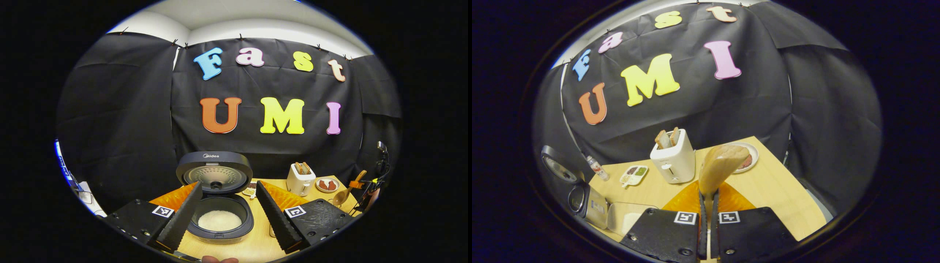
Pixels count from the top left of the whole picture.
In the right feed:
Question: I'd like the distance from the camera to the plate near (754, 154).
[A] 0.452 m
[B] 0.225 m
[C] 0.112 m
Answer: A

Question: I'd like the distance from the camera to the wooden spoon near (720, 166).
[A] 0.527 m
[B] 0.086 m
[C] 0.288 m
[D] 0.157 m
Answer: B

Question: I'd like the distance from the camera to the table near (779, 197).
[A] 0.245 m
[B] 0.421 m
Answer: A

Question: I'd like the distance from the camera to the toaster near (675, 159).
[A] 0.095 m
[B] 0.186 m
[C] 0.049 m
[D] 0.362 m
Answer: D

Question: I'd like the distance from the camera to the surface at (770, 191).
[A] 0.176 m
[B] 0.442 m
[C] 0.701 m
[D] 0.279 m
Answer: D

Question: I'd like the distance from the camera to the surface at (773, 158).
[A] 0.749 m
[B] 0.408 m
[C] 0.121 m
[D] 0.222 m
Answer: B

